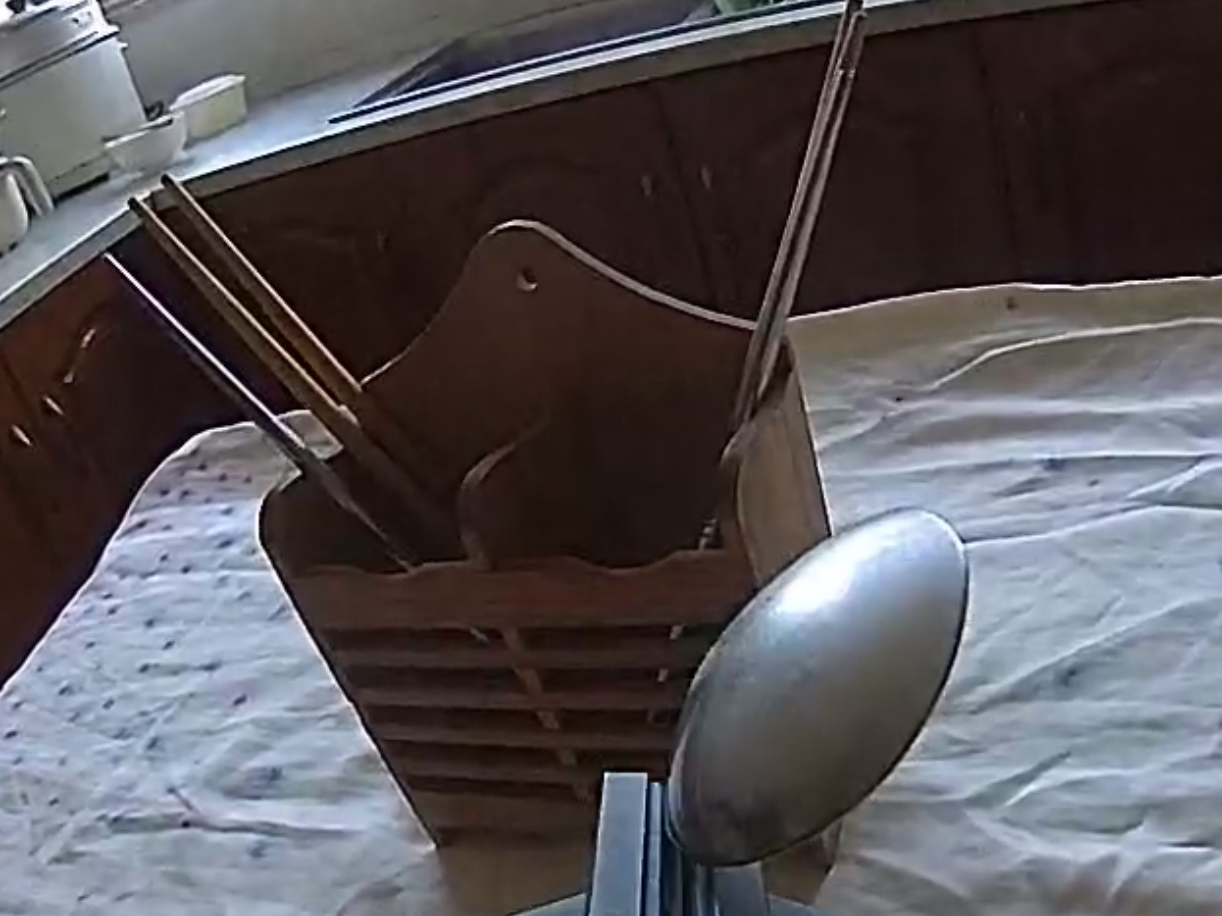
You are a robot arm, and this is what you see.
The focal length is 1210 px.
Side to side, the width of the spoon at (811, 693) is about 2.0 centimeters.
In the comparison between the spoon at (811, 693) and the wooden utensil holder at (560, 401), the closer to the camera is the spoon.
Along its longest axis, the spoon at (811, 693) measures 4.0 centimeters.
